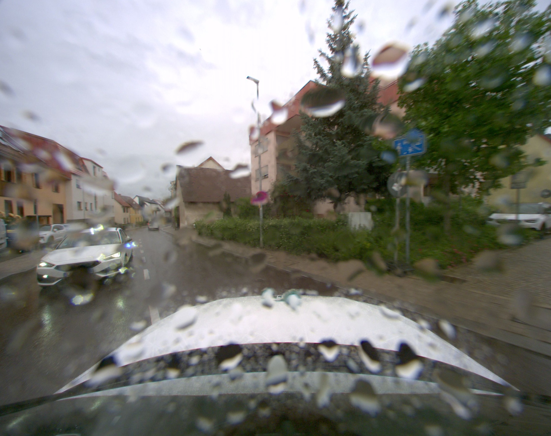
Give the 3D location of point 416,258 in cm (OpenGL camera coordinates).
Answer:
(340, -102, -511)

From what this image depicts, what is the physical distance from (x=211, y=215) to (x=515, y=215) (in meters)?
28.2

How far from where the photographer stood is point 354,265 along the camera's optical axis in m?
5.87

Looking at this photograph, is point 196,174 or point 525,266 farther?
point 196,174

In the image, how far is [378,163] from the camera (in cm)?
772

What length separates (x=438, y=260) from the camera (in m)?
4.99

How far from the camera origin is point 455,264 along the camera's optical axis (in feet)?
17.4

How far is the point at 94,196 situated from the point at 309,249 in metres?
40.9

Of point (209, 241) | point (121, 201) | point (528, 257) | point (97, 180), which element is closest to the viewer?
point (528, 257)

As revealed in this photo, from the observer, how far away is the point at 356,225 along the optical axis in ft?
24.5

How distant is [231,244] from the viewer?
12355 millimetres

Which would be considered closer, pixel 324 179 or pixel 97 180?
pixel 324 179

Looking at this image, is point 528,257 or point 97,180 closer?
point 528,257

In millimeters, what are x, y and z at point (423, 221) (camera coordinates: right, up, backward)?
(5521, -195, -7900)

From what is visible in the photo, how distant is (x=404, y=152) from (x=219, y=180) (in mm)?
29727

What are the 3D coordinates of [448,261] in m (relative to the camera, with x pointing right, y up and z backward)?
(4.36, -1.14, -5.32)

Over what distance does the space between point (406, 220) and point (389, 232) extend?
119 centimetres

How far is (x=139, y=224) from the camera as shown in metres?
59.4

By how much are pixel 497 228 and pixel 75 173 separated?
131ft

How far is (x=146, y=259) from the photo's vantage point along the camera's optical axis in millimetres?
8449

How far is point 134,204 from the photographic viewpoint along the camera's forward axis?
65.4 meters

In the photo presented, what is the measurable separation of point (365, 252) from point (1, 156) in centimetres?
2417

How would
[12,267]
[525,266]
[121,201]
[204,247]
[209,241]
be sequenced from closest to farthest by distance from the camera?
1. [525,266]
2. [12,267]
3. [209,241]
4. [204,247]
5. [121,201]
